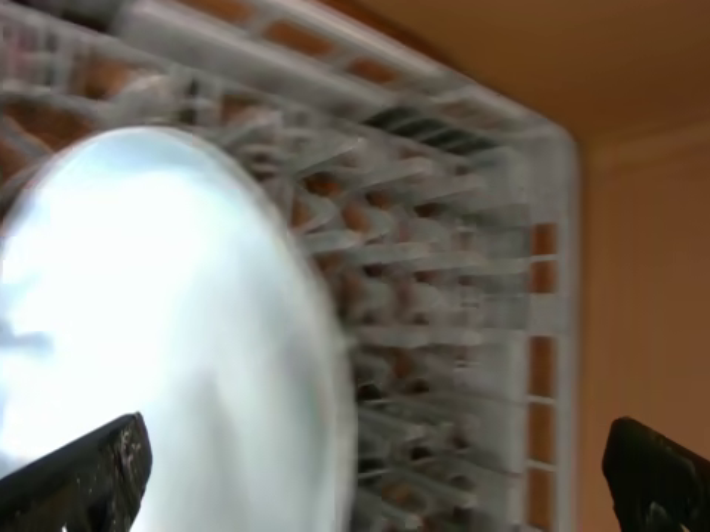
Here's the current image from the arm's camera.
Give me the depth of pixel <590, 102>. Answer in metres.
0.491 metres
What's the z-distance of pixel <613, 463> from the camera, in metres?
0.090 metres
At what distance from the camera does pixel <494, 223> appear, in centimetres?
41.9 centimetres
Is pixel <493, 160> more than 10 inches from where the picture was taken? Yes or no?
yes
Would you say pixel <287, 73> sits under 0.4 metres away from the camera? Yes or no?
yes
